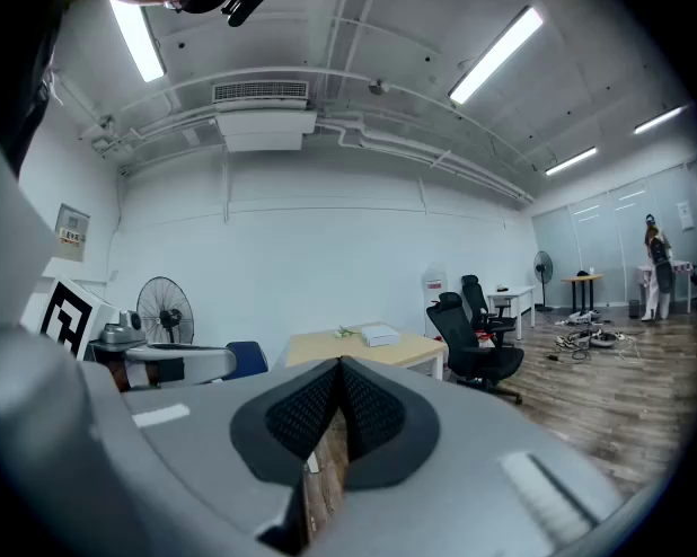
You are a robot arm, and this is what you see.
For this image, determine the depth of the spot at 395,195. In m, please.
2.441 m
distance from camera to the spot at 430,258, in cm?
247.5 cm
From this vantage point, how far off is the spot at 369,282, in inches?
84.5 in
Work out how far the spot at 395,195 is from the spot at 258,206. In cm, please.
196.8 cm
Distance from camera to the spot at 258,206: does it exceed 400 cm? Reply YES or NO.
NO
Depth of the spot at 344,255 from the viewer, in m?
2.099 m
